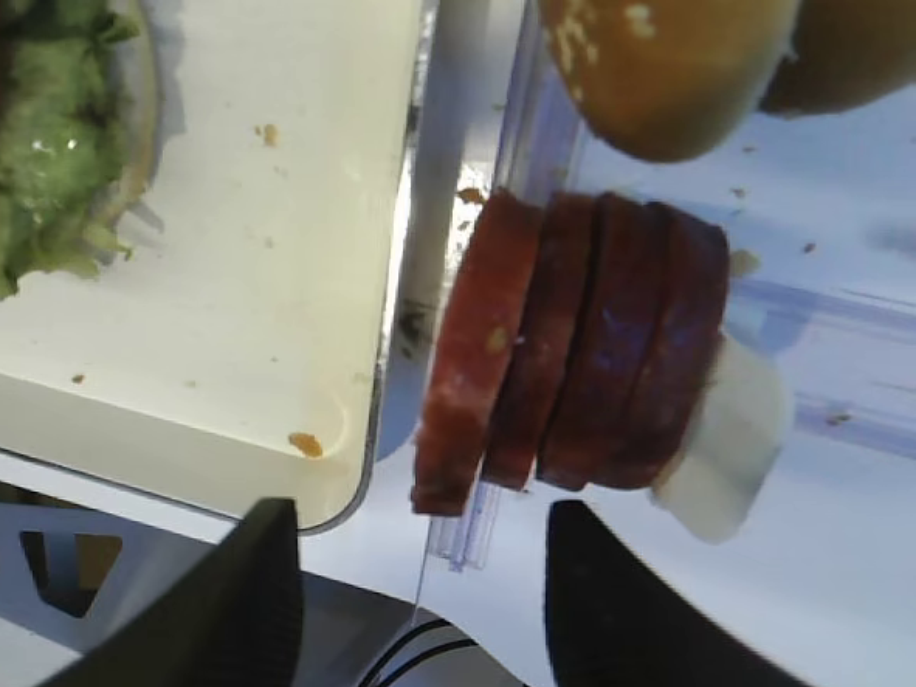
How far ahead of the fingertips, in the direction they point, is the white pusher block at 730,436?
23 mm
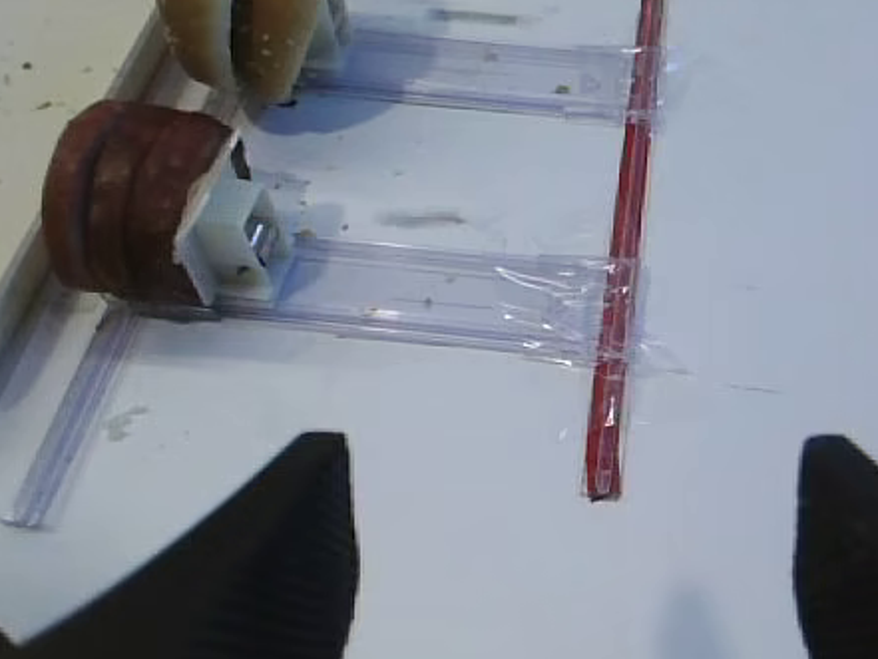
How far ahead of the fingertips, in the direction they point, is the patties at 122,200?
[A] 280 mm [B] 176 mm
B
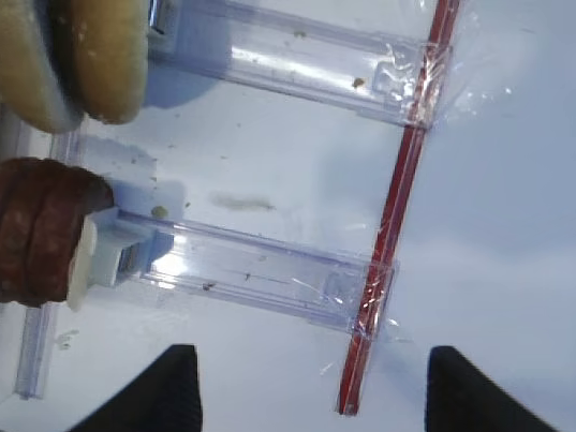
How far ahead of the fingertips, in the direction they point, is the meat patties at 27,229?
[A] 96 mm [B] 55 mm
A
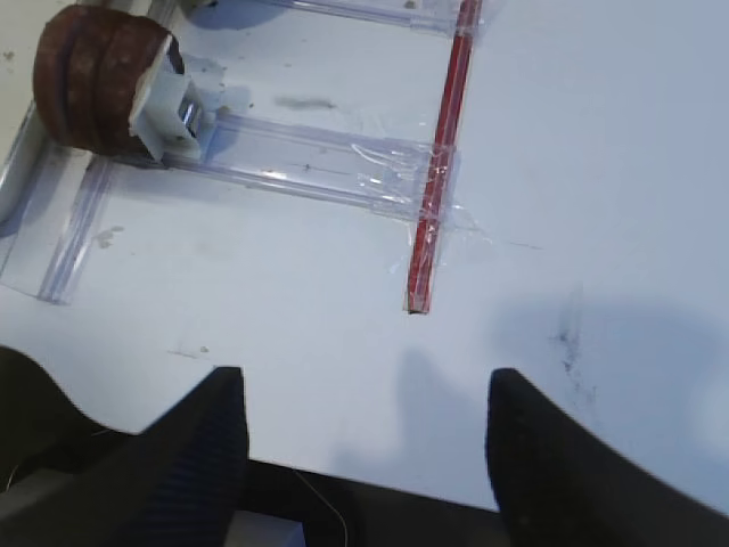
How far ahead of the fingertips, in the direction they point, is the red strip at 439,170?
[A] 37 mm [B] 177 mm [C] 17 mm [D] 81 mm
B
